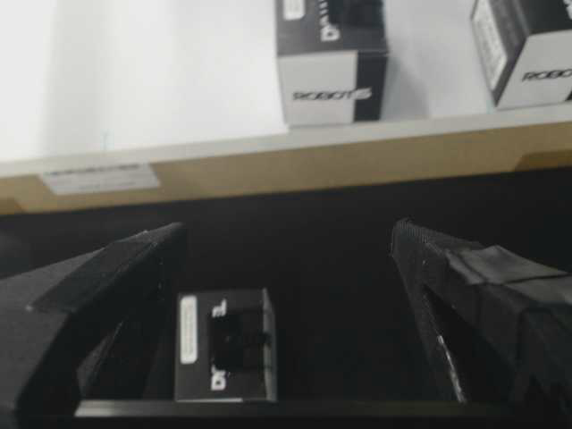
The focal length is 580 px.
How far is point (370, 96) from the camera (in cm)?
27.0
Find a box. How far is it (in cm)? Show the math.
Location: (332, 44)
Endpoints: (278, 63), (386, 60)
Size in pixels = √((386 − 278)² + (63 − 60)²) = 108 px
Actual size ≈ 4.6 cm
Distance = focal length × actual size ÷ size in pixels = 580 × 4.6 ÷ 108 = 24.7 cm
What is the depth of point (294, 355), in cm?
35.1
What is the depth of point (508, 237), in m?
0.378
